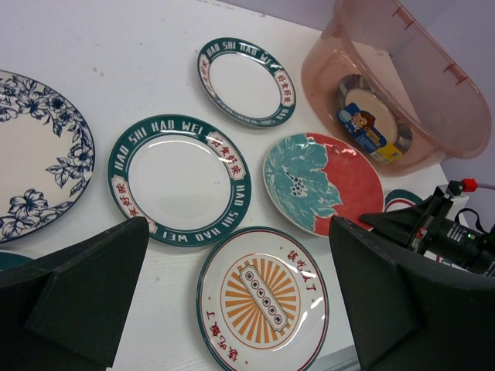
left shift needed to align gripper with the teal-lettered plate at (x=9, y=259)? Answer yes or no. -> Yes
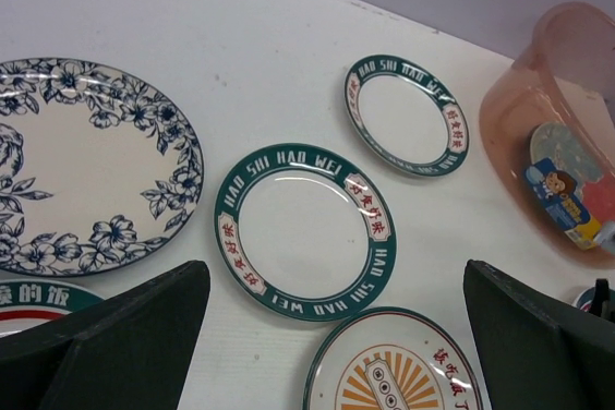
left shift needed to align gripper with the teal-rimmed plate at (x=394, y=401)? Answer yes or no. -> No
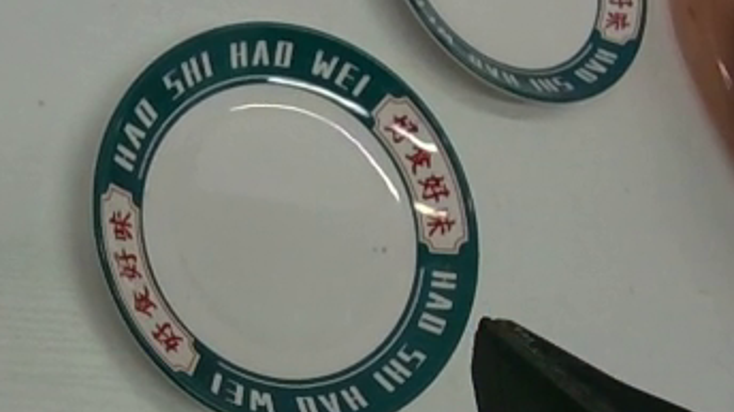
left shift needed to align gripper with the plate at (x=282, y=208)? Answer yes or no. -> No
